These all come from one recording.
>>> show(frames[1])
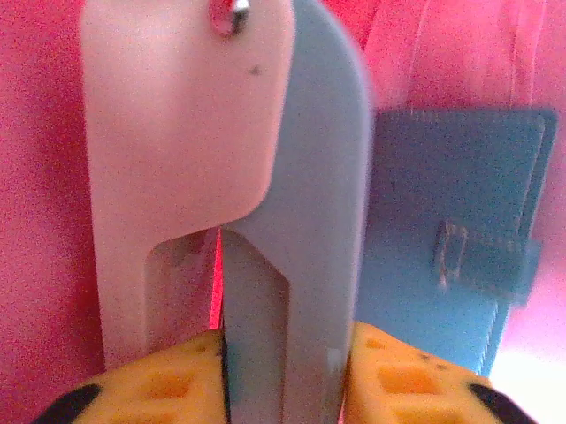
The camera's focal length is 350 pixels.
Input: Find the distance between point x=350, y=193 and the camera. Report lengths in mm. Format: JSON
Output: {"estimate_mm": 61}
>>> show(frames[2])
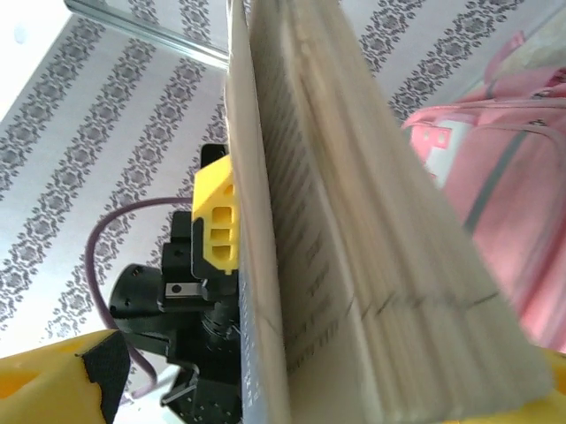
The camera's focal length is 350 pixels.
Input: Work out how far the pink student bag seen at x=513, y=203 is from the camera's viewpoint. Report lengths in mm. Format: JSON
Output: {"estimate_mm": 290}
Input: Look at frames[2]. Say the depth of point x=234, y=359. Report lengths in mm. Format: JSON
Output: {"estimate_mm": 291}
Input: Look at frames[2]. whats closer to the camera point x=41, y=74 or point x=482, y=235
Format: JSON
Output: {"estimate": "point x=482, y=235"}
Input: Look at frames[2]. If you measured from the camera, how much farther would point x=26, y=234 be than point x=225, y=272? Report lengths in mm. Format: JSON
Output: {"estimate_mm": 546}
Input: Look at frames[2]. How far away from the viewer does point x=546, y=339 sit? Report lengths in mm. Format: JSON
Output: {"estimate_mm": 238}
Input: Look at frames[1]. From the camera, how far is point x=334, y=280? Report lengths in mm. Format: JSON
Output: {"estimate_mm": 66}
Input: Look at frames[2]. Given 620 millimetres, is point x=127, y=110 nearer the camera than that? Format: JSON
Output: {"estimate": false}
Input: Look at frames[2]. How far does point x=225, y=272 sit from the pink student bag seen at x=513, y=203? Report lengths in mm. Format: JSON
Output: {"estimate_mm": 249}
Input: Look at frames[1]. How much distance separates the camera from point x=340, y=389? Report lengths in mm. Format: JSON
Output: {"estimate_mm": 69}
